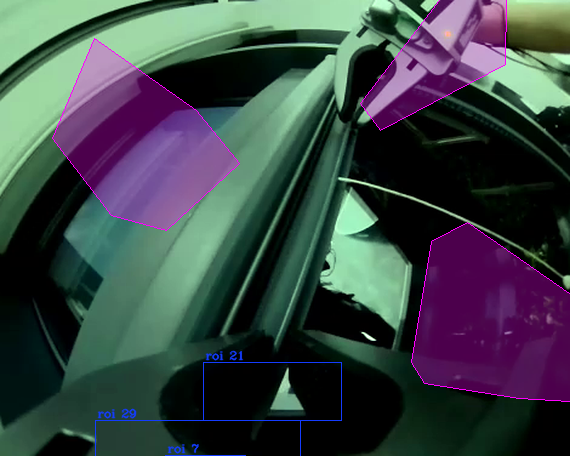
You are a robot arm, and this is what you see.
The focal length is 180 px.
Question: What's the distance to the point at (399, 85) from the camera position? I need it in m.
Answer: Approximately 0.142 metres

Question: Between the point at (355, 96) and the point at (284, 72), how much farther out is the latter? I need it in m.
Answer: Approximately 0.177 metres

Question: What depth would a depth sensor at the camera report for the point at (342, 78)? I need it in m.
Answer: Approximately 0.173 metres

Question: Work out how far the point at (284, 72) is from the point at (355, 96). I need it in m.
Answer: Approximately 0.288 metres

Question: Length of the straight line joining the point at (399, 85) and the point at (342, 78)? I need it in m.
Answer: Approximately 0.064 metres

